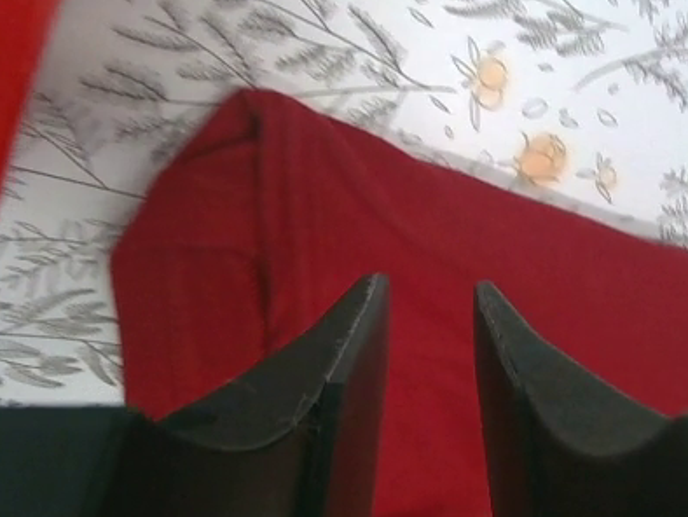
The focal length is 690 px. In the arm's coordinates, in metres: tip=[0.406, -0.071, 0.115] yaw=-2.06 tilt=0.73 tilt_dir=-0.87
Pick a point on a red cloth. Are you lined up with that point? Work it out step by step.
Red cloth: at (283, 203)
Going straight down, the gripper lands at: (347, 212)
Offset right in the picture ≈ -0.021 m
Offset up in the picture ≈ 0.005 m
Picture right, in the arm's axes = (cos(yaw), sin(yaw)) = (cos(-2.06), sin(-2.06)) = (-0.470, -0.883)
Picture up, in the arm's axes = (-sin(yaw), cos(yaw)) = (0.883, -0.470)
Move = offset right × picture right + offset up × picture up = -0.021 × (-0.470, -0.883) + 0.005 × (0.883, -0.470) = (0.014, 0.016) m
New position = tip + move = (0.406, -0.071) + (0.014, 0.016) = (0.420, -0.055) m
Distance to move = √(0.014² + 0.016²) = 0.021 m
Lined up (within 0.02 m)? 0.021 ≥ 0.02, so no
